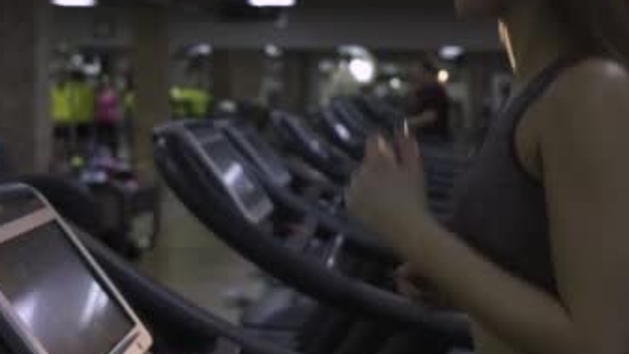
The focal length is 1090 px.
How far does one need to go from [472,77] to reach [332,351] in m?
24.1

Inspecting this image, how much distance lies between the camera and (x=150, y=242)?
9292 millimetres

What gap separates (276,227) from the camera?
4.38 metres

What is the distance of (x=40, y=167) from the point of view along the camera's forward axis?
33.3ft

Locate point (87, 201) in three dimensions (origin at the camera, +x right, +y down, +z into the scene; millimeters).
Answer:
(-740, 79, 3525)

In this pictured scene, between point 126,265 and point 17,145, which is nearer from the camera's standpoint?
point 126,265

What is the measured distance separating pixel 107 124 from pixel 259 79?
930 centimetres

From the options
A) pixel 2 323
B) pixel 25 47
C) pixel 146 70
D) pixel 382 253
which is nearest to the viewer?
pixel 2 323

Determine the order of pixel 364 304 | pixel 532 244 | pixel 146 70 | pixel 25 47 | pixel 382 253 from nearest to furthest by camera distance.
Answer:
pixel 532 244
pixel 364 304
pixel 382 253
pixel 25 47
pixel 146 70

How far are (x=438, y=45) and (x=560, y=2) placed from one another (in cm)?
1750

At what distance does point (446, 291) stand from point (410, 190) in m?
0.10

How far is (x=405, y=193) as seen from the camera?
1012 millimetres

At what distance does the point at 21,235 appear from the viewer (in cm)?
144

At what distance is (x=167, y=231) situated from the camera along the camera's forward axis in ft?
34.3

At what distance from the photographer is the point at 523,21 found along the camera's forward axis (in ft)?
3.52

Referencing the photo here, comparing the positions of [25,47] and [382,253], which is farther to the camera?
[25,47]

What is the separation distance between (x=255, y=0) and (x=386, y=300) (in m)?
12.5

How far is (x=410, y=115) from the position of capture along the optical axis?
10766 millimetres

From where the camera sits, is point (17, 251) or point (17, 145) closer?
point (17, 251)

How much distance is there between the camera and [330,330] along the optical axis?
321 cm

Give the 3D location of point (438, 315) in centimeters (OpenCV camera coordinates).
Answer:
(29, 32, 255)

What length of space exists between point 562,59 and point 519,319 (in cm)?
24

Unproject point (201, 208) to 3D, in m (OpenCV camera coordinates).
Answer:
(-0.26, 0.07, 2.49)
